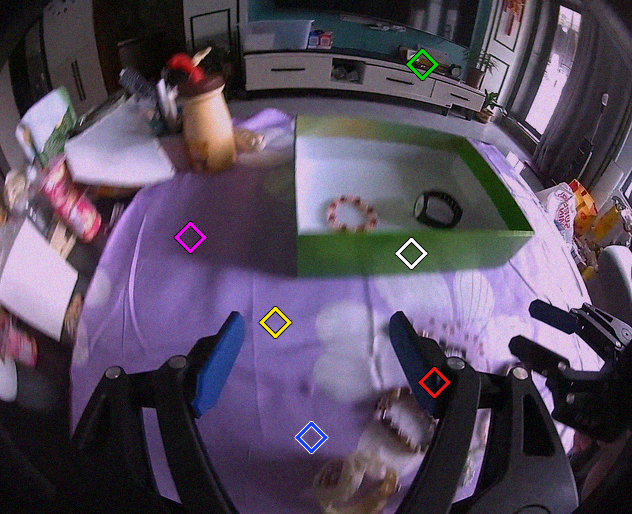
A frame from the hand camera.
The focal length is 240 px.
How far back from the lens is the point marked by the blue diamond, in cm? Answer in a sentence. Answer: The point marked by the blue diamond lies at roughly 15.1 centimeters from the camera.
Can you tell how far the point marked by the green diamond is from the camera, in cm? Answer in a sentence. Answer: Looking through the camera, the point marked by the green diamond is about 142.0 centimeters away.
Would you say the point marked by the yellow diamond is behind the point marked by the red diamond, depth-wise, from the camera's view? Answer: yes
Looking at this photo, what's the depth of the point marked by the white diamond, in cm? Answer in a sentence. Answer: The range from the camera to the point marked by the white diamond is 20.7 centimeters.
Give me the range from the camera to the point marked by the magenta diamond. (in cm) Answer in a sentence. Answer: In this image, the depth of the point marked by the magenta diamond is roughly 25.1 centimeters.
